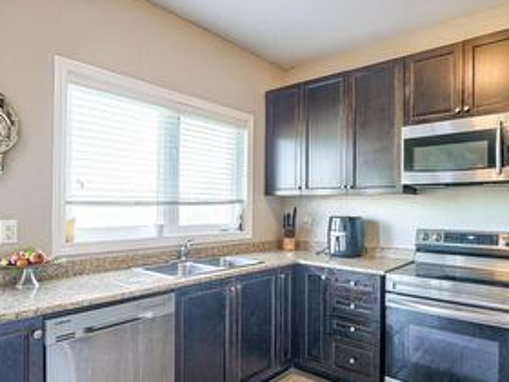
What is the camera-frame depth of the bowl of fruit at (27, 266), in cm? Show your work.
Edge pixels: (0, 260), (49, 260)
Physical span across the line of sight ≈ 25.4 cm
Span in pixels = 49 − 0 = 49 px
Focal length ≈ 360 px
Distance = focal length × physical span / span in pixels = 360 × 25.4 / 49 = 186.6 cm
